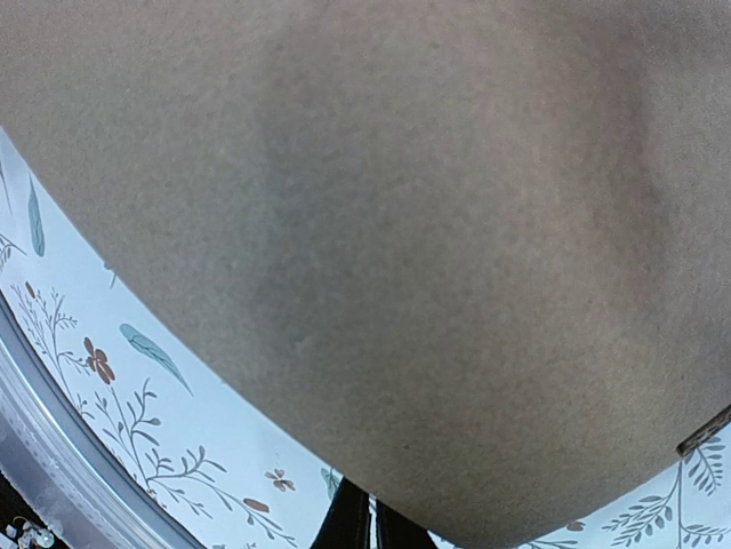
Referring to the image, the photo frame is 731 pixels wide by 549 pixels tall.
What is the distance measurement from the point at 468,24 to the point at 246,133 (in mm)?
24

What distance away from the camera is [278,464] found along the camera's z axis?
0.108 meters

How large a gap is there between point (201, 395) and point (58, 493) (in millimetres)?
304

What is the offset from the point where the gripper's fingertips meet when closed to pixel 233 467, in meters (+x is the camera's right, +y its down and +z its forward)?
(-0.047, 0.013, 0.023)

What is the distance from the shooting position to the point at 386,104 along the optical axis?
1.32 inches

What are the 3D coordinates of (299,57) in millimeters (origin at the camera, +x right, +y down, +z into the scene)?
(-7, -21, 33)

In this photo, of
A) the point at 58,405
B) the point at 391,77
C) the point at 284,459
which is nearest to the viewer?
the point at 391,77

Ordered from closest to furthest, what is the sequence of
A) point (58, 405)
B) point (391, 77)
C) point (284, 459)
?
point (391, 77) → point (284, 459) → point (58, 405)

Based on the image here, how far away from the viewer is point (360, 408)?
47mm

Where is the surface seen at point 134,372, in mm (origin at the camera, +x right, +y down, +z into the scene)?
(-79, 34, 114)

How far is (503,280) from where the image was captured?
1.46 inches

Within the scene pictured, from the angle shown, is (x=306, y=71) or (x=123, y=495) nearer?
(x=306, y=71)

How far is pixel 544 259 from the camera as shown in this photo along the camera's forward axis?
0.035 metres

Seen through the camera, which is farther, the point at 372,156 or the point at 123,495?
the point at 123,495

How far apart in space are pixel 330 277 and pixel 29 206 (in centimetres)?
13.8

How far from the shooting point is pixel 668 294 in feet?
0.111

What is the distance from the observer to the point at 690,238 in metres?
0.031

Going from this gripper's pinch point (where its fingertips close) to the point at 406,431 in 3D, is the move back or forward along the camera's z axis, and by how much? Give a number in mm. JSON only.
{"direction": "back", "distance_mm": 46}

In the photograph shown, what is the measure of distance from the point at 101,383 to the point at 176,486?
55 millimetres

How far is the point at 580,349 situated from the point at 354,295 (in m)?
0.026

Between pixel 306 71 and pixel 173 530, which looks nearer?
pixel 306 71

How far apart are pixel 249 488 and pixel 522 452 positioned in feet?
0.364

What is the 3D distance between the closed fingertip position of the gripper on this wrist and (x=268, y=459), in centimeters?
3.5

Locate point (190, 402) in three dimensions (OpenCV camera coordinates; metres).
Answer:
(-0.056, 0.041, 0.109)

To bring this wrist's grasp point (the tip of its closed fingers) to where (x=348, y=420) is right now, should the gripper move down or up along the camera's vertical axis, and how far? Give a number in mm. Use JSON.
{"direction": "up", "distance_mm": 33}

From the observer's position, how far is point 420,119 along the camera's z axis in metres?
0.033

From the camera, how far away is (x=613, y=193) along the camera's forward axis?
0.032m
